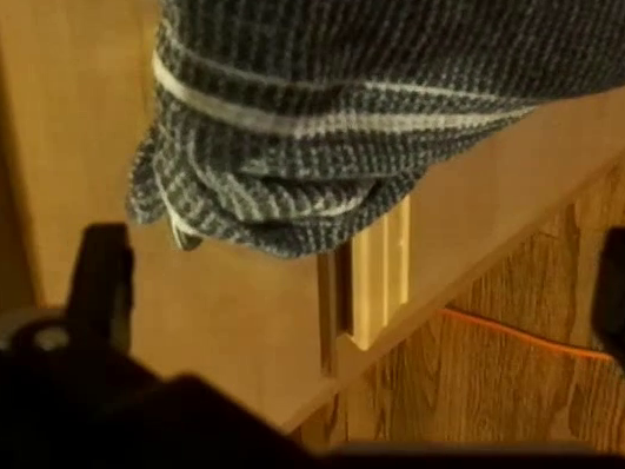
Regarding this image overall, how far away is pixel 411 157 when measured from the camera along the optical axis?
237 mm

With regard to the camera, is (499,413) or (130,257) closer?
(130,257)

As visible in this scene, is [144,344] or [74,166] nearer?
[74,166]

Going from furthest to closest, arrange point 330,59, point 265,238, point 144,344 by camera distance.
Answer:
point 144,344 → point 265,238 → point 330,59

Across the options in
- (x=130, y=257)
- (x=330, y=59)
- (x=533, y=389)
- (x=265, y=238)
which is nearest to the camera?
(x=130, y=257)

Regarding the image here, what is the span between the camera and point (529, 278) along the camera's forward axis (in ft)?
4.10

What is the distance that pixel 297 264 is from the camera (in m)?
0.30

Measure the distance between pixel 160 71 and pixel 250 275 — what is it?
9.2cm

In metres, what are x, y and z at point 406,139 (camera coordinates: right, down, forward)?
(0.025, -0.026, 0.235)

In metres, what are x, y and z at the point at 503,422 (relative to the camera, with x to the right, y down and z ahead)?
(0.286, 0.285, 1.385)

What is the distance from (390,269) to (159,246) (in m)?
0.14

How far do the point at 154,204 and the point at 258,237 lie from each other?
1.13 inches

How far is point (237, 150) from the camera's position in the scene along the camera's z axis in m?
0.20

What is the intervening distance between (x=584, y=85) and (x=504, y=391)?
1.15 m

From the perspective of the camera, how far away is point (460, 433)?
1454mm

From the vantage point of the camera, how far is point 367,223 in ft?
0.85

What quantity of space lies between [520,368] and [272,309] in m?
1.08

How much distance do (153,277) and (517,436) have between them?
121.6 cm

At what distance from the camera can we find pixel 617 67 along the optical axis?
10.62 inches

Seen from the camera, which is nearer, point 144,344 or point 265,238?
point 265,238

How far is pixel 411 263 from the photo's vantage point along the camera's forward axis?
14.52 inches

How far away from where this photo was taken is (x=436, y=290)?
40.3cm

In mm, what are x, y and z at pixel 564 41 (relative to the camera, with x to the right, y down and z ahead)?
(70, -54, 251)
